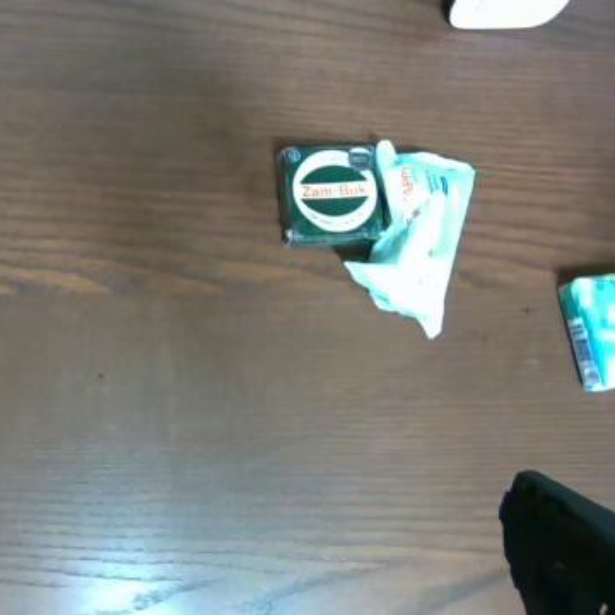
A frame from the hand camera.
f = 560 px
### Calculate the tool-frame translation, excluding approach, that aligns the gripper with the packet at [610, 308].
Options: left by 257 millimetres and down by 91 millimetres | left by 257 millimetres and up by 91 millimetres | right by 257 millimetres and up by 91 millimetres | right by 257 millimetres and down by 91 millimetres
right by 257 millimetres and down by 91 millimetres

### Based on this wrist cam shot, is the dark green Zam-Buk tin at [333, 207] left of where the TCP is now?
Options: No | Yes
No

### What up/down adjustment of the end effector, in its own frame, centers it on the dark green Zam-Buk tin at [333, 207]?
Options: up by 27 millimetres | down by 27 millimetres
down by 27 millimetres

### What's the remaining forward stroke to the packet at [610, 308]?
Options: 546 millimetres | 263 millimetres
263 millimetres

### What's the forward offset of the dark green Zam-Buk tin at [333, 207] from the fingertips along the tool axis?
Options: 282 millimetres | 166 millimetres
282 millimetres

